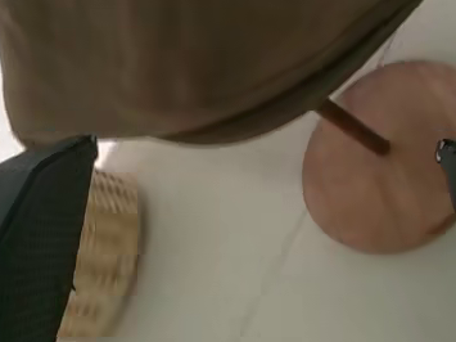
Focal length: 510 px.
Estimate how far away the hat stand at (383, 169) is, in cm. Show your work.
Real span ≈ 13.8 cm
Edges: (348, 244), (435, 62)
Apparent span = √((435 − 348)² + (244 − 62)²) = 202 px
Depth = focal length × real span ÷ apparent span = 510 × 13.8 ÷ 202 = 34.8 cm
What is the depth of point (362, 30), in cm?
14.9
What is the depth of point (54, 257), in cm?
7.9
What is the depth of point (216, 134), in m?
0.168
